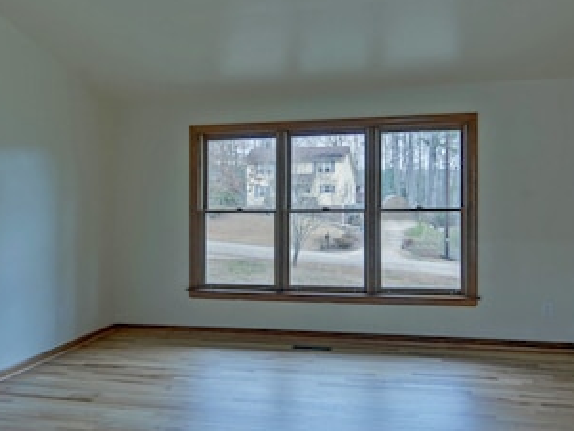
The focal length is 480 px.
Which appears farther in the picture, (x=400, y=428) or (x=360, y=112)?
(x=360, y=112)

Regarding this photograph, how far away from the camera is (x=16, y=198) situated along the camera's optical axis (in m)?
3.91

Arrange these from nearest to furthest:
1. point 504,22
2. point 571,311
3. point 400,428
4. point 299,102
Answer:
point 400,428 < point 504,22 < point 571,311 < point 299,102

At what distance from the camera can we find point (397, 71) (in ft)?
13.1

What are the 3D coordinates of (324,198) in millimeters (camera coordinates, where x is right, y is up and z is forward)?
(396, 166, 4635)

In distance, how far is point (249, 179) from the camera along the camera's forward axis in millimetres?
4887

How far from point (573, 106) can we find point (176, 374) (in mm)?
3862

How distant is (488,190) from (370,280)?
1351 millimetres

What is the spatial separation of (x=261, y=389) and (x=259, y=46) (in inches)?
99.4

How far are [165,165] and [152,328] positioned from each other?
64.8 inches

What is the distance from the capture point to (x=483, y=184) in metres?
4.08

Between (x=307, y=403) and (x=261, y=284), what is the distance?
75.8 inches

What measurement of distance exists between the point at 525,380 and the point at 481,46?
8.08ft

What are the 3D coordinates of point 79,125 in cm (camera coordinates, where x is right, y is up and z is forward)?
(-183, 81, 462)

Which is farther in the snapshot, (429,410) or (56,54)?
(56,54)

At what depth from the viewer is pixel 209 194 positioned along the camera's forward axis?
5004 mm

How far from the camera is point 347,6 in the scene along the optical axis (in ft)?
10.3

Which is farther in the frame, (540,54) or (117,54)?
(117,54)

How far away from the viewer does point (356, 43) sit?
357 centimetres

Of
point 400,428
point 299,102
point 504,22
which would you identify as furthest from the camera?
point 299,102

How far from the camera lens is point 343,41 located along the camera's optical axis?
3.56 metres

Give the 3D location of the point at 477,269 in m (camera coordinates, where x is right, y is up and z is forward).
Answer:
(1.71, -0.48, 4.09)

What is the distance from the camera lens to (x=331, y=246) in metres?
4.62
